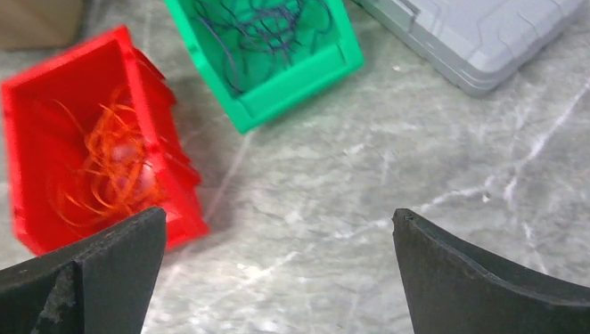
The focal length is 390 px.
Weighing the surface at (129,123) against the surface at (532,307) for camera distance, the nearer is the surface at (532,307).
Weighing the surface at (451,85) against the surface at (463,299) for camera distance, the nearer is the surface at (463,299).
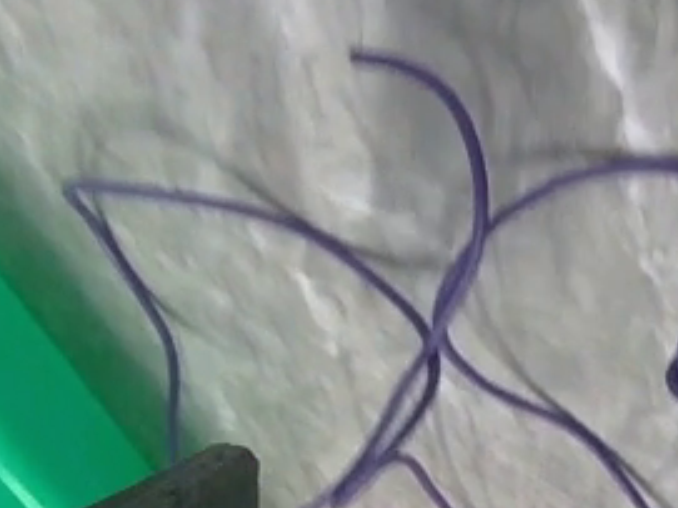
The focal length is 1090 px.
Weighing the surface at (193,269) against the surface at (339,121) for camera distance, the nearer is the surface at (339,121).
Weighing the surface at (293,221) against the surface at (201,341) for camera distance, the nearer is the surface at (293,221).
